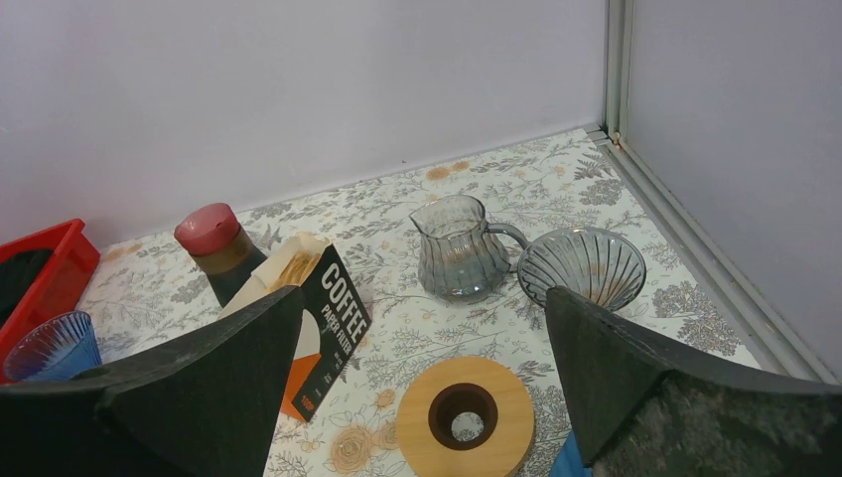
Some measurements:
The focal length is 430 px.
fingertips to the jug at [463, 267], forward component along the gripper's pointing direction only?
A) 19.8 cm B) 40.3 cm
A) 19.8 cm
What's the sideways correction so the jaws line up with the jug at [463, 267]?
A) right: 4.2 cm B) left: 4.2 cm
A) right: 4.2 cm
